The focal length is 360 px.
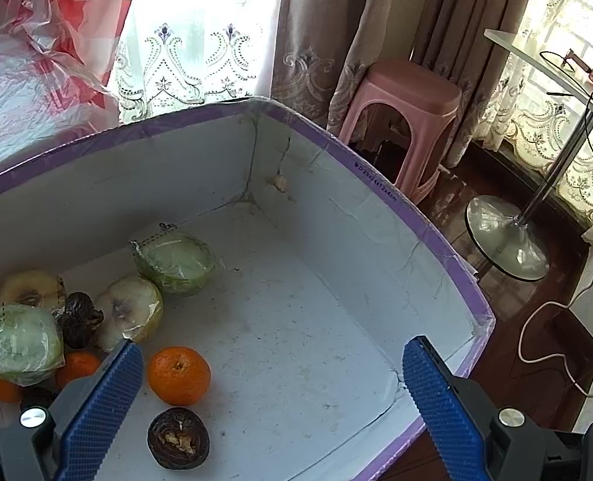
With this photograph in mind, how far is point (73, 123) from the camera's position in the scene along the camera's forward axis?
0.768 ft

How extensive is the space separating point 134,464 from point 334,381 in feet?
0.515

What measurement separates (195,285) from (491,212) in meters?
1.428

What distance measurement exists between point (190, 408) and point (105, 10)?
44.6 centimetres

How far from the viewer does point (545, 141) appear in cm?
130.6

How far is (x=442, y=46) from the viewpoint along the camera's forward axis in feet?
3.865

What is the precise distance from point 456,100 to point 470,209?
0.518 meters

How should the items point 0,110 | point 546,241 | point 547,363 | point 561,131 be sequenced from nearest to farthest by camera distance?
point 0,110 → point 547,363 → point 561,131 → point 546,241

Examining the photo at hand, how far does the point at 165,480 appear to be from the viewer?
18.9 centimetres

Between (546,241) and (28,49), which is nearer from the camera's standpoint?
(28,49)

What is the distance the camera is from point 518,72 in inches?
46.45

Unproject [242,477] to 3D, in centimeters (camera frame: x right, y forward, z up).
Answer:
(-3.4, 20.2, -15.7)

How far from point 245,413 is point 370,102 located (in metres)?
0.994

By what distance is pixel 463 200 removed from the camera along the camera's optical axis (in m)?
1.421

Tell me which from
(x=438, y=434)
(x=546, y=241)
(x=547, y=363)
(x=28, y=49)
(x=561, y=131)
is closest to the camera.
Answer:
(x=438, y=434)

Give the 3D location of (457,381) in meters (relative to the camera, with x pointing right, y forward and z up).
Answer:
(0.043, 0.085, -0.037)

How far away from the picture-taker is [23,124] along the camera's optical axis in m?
0.226

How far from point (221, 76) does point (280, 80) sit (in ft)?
0.640

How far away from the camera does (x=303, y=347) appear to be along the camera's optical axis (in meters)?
0.272

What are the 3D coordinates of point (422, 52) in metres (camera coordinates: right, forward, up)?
(0.520, 1.273, 0.762)

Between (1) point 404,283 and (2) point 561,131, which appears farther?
(2) point 561,131

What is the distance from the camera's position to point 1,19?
36.1cm

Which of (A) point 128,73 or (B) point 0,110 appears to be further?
(A) point 128,73
